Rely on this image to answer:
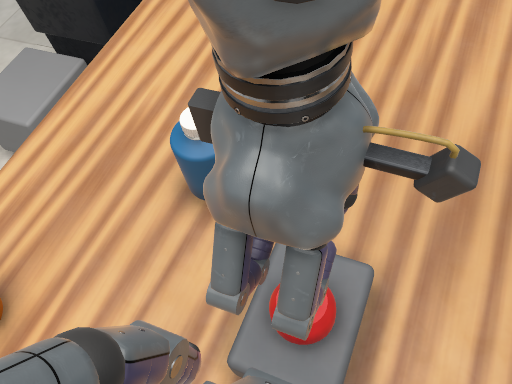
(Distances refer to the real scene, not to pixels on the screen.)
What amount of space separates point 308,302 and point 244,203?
0.260ft

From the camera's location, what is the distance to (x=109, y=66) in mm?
826

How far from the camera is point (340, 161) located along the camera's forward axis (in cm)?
21.0

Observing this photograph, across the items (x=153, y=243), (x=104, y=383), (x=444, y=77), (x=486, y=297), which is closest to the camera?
(x=104, y=383)

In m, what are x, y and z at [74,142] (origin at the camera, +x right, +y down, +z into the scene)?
(-0.297, -0.081, 0.729)

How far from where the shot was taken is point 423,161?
0.709ft

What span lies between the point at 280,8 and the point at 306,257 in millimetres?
138

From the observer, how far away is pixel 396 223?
1.896 feet

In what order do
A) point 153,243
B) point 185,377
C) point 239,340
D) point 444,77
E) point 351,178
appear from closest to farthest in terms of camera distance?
1. point 185,377
2. point 351,178
3. point 239,340
4. point 153,243
5. point 444,77

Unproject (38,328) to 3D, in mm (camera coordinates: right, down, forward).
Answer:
(-273, 171, 559)

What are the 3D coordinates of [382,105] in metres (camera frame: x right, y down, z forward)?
(0.196, -0.134, 0.692)

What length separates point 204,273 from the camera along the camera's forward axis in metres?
0.572

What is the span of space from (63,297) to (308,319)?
0.431 meters

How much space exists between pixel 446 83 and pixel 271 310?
1.552ft

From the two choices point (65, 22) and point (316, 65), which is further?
point (65, 22)

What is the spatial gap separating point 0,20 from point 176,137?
8.276ft

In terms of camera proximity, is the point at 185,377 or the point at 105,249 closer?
the point at 185,377

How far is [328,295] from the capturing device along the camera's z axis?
17.84 inches

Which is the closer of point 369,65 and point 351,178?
point 351,178

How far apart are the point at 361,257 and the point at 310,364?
0.533 ft

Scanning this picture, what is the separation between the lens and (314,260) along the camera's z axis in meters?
0.237

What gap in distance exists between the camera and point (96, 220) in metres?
0.639

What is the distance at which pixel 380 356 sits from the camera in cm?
49.2
